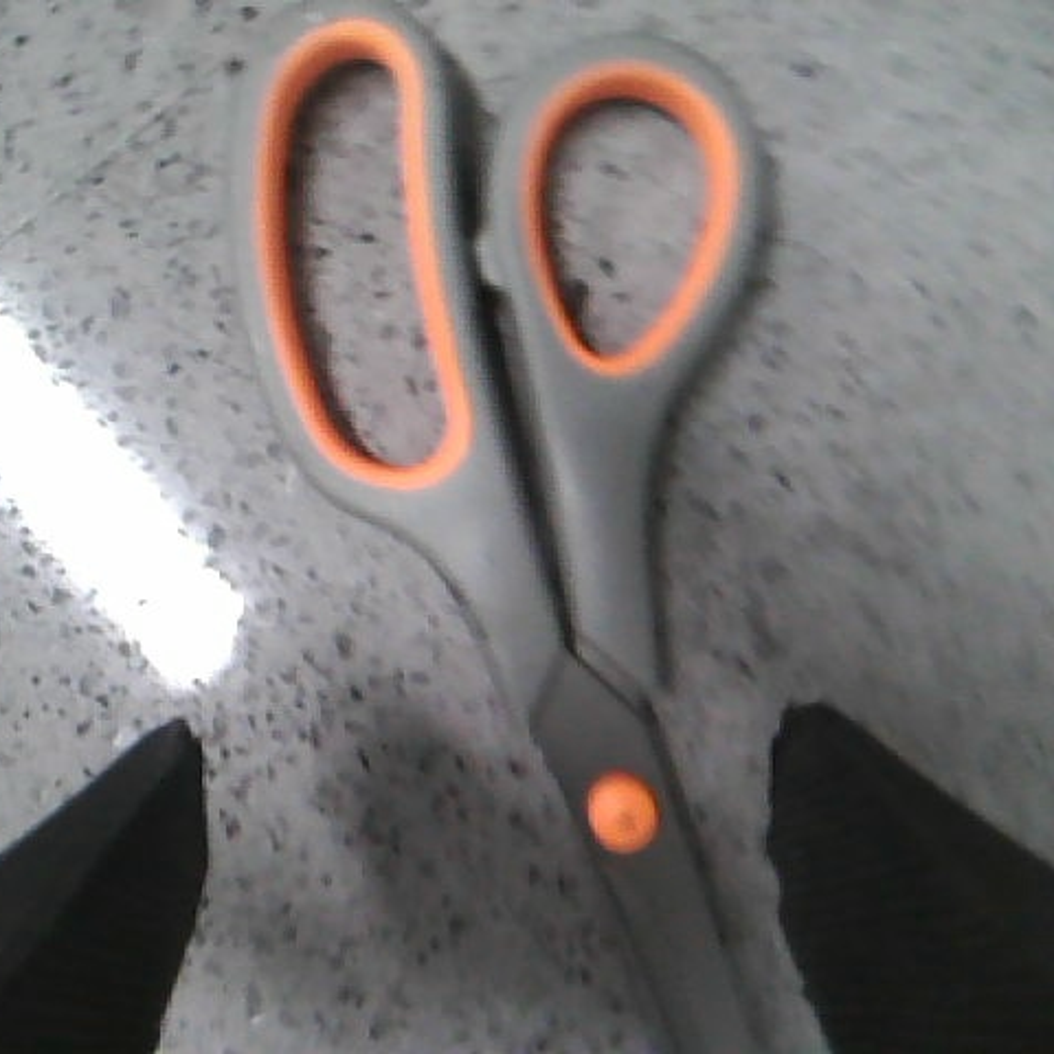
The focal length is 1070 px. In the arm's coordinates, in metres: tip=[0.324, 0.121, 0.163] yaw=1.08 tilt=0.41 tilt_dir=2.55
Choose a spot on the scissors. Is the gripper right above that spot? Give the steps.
Scissors: at (525, 506)
Spot straight below the gripper: (493, 729)
Error right in the picture ≈ 0.006 m
Error up in the picture ≈ 0.033 m
Picture right, in the arm's axes = (cos(yaw), sin(yaw)) = (cos(1.08), sin(1.08)) = (0.471, 0.882)
Picture up, in the arm's axes = (-sin(yaw), cos(yaw)) = (-0.882, 0.471)
Move = error right · picture right + error up · picture up = 0.006 · (0.471, 0.882) + 0.033 · (-0.882, 0.471) = (-0.026, 0.021) m
Goal = tip + move = (0.324, 0.121) + (-0.026, 0.021) = (0.298, 0.142) m
Distance to move = √((-0.026)² + 0.021²) = 0.033 m
Lined up (within 0.02 m)? 0.033 ≥ 0.02, so no
